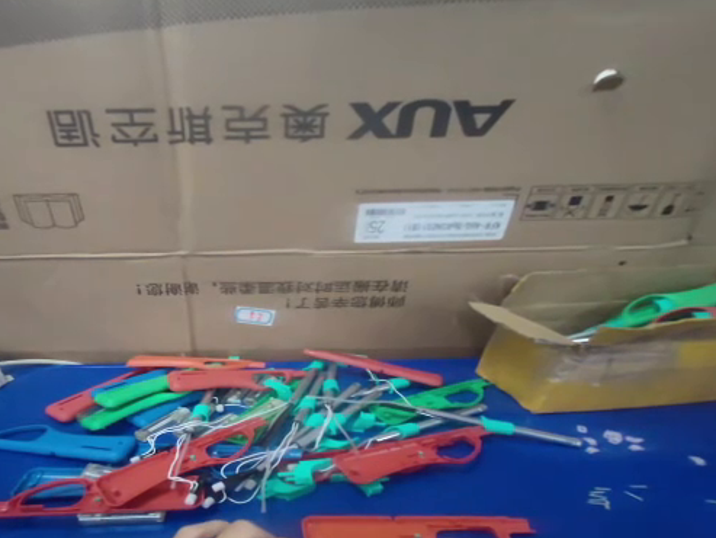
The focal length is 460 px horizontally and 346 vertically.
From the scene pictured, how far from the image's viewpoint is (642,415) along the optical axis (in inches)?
19.80

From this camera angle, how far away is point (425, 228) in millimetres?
496

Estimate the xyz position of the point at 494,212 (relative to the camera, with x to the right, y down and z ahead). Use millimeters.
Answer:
(120, -64, 508)

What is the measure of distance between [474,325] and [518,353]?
9.1cm

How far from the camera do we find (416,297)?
0.53 metres

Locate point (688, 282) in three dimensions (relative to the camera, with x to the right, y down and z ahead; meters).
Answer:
(0.342, 0.030, 0.611)

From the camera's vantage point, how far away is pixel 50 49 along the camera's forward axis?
1.201ft

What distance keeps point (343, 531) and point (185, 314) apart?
32.5 cm

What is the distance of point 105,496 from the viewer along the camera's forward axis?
0.26 metres

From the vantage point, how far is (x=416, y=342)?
0.56m

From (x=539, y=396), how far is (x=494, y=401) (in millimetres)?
39

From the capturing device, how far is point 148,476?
276mm

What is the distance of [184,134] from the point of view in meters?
0.41

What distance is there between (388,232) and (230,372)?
239 mm

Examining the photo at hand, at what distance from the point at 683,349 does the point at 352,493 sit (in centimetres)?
33.7

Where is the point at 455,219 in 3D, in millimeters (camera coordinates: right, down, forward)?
(85, -56, 500)

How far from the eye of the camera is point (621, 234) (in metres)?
0.55
